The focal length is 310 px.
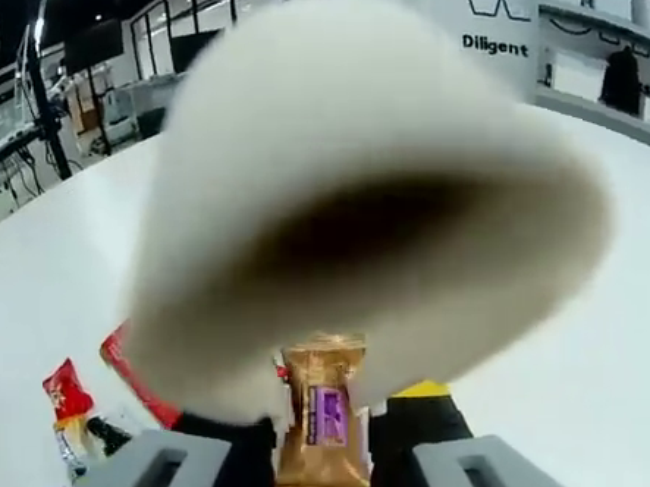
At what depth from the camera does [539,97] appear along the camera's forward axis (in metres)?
1.43

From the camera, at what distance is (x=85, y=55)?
4.979 ft

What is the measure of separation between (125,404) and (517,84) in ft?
8.68

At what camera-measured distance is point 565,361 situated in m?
0.13

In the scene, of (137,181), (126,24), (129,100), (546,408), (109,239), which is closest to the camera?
(546,408)

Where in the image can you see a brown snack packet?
[322,426]

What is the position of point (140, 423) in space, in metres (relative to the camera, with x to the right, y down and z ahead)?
(-0.094, 0.094, 0.119)

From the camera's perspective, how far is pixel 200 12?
3351 mm

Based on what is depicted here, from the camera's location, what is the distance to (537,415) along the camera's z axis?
10.9 cm

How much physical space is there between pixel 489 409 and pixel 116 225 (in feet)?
1.17

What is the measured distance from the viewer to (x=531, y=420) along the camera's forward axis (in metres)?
0.11

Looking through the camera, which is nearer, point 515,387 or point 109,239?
point 515,387

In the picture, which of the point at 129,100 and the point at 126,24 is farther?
the point at 126,24

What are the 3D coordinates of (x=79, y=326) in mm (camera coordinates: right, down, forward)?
(-178, 64, 169)

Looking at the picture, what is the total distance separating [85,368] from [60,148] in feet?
2.69

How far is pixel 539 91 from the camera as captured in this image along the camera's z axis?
53.05 inches

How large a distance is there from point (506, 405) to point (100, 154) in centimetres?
433.4

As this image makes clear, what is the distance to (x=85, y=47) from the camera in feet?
4.89
